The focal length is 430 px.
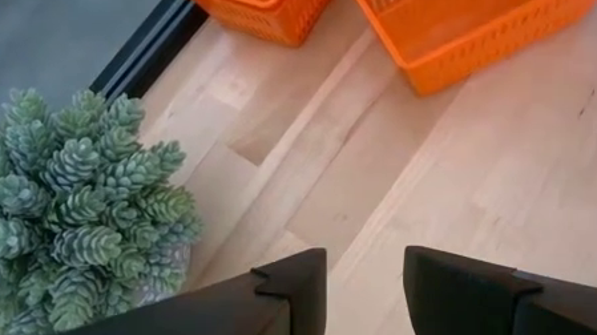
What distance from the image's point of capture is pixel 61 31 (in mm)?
1728

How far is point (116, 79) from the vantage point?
37.7 centimetres

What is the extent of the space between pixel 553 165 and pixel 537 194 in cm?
2.1

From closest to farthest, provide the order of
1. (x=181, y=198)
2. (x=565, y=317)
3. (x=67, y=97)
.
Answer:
(x=565, y=317)
(x=181, y=198)
(x=67, y=97)

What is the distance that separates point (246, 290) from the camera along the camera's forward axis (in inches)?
2.73

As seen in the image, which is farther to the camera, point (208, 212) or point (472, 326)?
point (208, 212)

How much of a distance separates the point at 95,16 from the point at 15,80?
0.389 m

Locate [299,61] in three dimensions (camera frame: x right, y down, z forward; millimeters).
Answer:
(1, -83, 345)

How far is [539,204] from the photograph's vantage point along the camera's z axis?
0.243 meters

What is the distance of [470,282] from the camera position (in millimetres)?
74

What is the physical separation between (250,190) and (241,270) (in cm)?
5.8

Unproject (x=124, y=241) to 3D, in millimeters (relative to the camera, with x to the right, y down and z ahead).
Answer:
(-89, 38, 223)

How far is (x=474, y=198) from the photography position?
25.8 centimetres

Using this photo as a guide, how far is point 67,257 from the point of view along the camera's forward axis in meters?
0.207

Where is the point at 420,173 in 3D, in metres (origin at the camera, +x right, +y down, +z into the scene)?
(0.079, 0.004, 0.275)

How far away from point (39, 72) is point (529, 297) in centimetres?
192.9

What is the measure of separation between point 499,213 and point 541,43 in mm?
124

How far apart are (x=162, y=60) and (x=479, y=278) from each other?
36.4 cm

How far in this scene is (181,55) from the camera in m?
0.391

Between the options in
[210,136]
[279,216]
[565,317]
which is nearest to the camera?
[565,317]

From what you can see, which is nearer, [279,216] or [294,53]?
[279,216]

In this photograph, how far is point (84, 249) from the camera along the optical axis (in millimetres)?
204
